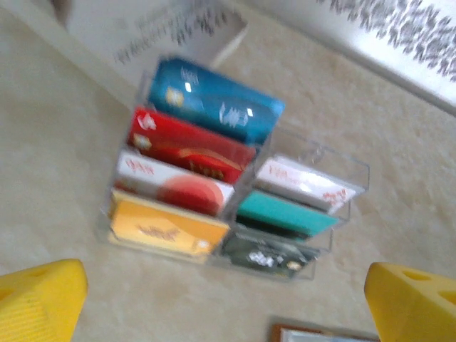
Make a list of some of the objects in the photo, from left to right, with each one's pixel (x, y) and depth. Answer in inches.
1. white box: [87, 24], 9.7 in
2. clear plastic card holder: [147, 224], 8.6 in
3. red card: [159, 136], 7.7 in
4. clear plastic card holder: [244, 249], 9.6 in
5. teal card: [258, 205], 9.0 in
6. clear plastic card holder: [286, 146], 13.5 in
7. clear plastic card holder: [321, 240], 12.6 in
8. silver patterned tray: [411, 44], 17.6 in

